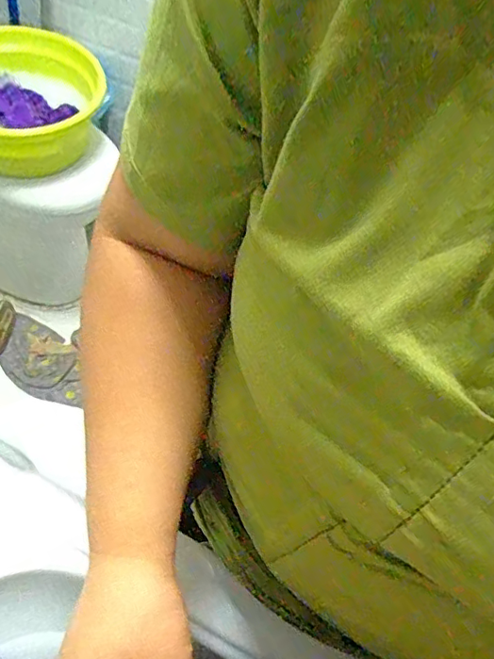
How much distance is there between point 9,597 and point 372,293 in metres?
0.379

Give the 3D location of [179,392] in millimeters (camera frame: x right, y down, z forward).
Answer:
(-40, 39, 307)

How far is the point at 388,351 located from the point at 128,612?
0.185m

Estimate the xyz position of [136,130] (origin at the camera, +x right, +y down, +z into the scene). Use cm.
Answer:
(-5.7, -9.4, 29.0)

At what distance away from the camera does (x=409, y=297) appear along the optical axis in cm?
18.8

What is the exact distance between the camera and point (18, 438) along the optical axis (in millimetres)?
1432

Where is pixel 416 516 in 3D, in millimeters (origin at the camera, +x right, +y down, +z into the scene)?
(63, 71, 198)

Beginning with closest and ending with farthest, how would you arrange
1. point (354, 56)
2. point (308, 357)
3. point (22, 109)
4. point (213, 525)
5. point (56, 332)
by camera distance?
point (354, 56), point (308, 357), point (213, 525), point (22, 109), point (56, 332)

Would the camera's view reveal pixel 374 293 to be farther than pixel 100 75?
No

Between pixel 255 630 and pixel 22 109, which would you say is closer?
pixel 255 630

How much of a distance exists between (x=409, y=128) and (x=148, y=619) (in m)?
0.239

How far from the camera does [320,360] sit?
0.211m

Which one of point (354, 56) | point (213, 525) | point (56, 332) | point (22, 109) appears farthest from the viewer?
point (56, 332)

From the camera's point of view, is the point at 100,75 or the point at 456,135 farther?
the point at 100,75

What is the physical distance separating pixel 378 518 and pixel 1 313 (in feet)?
4.699

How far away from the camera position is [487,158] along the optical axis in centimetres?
18.2

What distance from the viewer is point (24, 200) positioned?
1228 millimetres

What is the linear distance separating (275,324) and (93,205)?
1237mm

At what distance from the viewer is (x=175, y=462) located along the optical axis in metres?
0.296

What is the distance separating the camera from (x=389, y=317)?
0.189 metres

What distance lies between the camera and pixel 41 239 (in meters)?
1.356

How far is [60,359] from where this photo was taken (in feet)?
4.736

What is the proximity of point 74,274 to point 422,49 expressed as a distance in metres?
1.462
